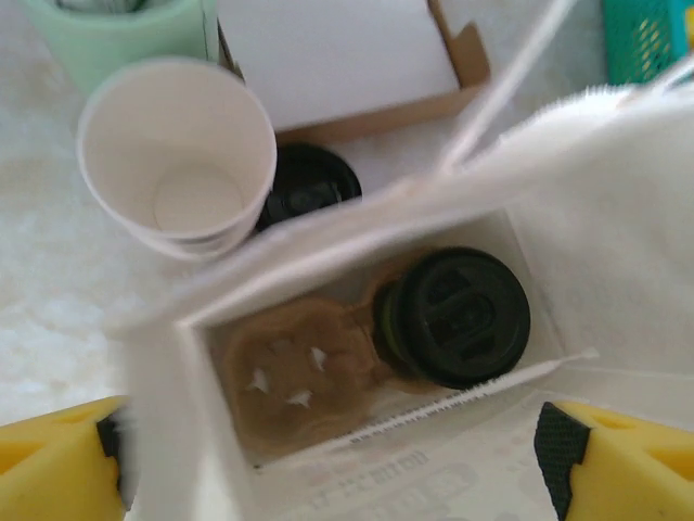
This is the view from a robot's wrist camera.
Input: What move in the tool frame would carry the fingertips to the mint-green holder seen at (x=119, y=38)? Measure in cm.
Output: Measured from the fingertips in the tool frame, the mint-green holder seen at (x=119, y=38) lies 11.1 centimetres left, 8.1 centimetres up and 16.6 centimetres forward.
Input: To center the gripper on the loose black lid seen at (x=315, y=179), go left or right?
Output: From what I can see, left.
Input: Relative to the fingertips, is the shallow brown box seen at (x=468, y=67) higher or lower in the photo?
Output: In the photo, the shallow brown box seen at (x=468, y=67) appears higher than the fingertips.
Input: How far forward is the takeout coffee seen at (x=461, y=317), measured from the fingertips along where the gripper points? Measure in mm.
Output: Around 158 millimetres forward.
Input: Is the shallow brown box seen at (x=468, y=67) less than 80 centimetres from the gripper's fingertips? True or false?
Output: True.
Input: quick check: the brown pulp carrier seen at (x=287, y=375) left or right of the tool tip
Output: Easy: left.
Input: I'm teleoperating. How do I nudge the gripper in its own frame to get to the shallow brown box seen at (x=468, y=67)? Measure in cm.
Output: In the tool frame, the offset from the fingertips to the shallow brown box seen at (x=468, y=67) is 11.6 centimetres right, 6.3 centimetres up and 36.3 centimetres forward.
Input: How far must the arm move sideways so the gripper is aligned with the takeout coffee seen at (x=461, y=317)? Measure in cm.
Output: 7.4 centimetres right, more or less.
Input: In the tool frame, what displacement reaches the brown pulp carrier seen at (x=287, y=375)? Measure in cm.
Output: It's 4.0 centimetres left, 13.7 centimetres down and 17.4 centimetres forward in the gripper's frame.
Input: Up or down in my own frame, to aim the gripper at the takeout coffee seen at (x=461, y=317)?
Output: In gripper coordinates, pointing straight at the takeout coffee seen at (x=461, y=317) requires the gripper to move down.
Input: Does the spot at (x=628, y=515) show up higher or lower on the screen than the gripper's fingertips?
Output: In the photo, the spot at (x=628, y=515) appears lower than the gripper's fingertips.
